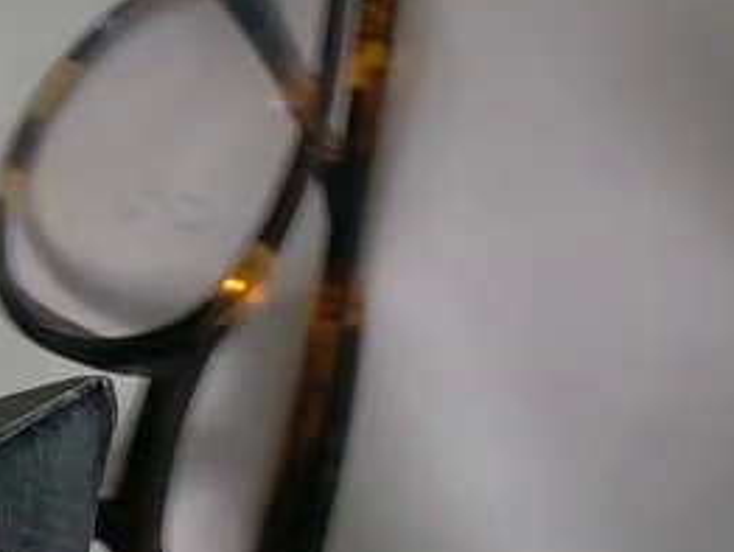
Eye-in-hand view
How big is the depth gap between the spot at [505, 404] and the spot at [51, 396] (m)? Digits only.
0.04
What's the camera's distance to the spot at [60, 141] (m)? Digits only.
0.14
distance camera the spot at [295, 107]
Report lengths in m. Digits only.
0.14
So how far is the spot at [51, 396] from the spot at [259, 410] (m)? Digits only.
0.04
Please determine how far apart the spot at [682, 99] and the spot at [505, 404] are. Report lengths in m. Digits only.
0.05
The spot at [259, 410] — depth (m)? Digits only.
0.13
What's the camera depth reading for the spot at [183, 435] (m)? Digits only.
0.13
